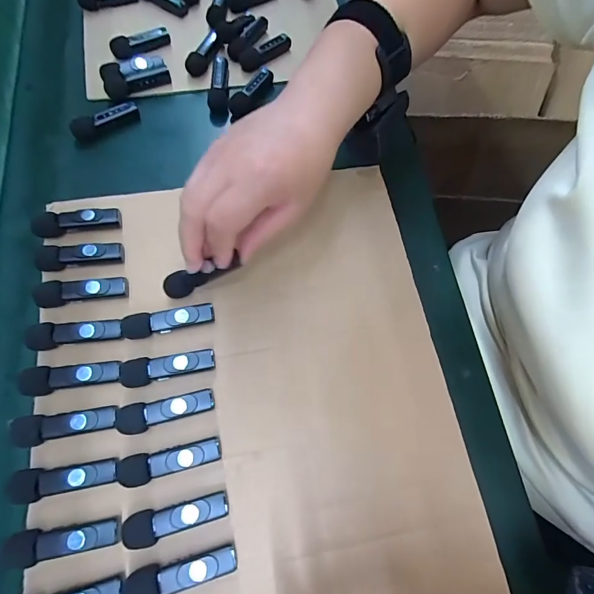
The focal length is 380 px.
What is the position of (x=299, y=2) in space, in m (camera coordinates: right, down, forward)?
(0.003, -0.360, 0.461)

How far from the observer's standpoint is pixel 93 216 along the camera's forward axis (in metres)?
0.30

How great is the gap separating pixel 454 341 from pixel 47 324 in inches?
12.72

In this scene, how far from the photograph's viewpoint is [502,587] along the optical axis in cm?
24.4

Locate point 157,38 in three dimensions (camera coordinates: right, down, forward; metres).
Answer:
(-0.151, -0.280, 0.409)

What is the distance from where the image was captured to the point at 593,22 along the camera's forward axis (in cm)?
23.2

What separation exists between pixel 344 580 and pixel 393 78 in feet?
1.15

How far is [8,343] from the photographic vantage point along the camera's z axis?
29.9 centimetres

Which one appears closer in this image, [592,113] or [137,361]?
[592,113]

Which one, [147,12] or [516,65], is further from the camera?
[516,65]

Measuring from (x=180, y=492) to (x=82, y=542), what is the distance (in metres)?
0.06

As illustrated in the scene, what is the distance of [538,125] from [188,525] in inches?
23.94

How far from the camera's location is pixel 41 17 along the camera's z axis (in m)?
0.42

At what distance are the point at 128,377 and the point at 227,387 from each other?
0.07 m

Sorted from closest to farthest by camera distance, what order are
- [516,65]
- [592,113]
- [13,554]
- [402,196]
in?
[592,113]
[13,554]
[402,196]
[516,65]

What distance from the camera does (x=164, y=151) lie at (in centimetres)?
37.4

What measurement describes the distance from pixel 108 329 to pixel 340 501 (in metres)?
0.20

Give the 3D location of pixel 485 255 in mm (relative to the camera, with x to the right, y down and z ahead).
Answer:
(201, -44, 402)

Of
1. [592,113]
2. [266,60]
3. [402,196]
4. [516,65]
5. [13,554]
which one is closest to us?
[592,113]

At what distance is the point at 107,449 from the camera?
25.4 centimetres

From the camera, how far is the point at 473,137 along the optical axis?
53.3cm

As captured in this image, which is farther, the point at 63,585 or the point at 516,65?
the point at 516,65

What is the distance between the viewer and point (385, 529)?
253 millimetres
